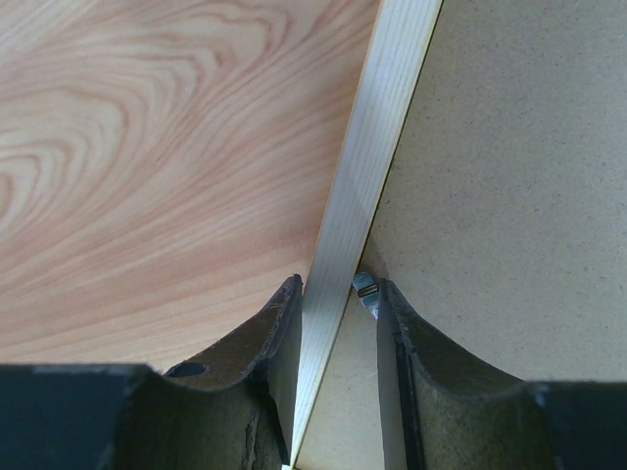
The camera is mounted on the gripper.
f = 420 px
Question: How much farther than pixel column 532, row 74 is pixel column 282, row 211 from the camera?
Answer: Approximately 4.3 cm

Question: How much farther than pixel column 458, row 111 is pixel column 191, row 90 from the camera?
Answer: Approximately 2.5 cm

Question: How much farther than pixel column 293, row 35 is pixel column 321, row 336 from the camera?
Answer: Approximately 2.9 cm

Question: Quick one: depth of pixel column 610, row 225?
Answer: Approximately 12.5 cm

Question: How far is pixel column 293, row 35 located from pixel column 532, row 74?
Answer: Approximately 7.3 cm

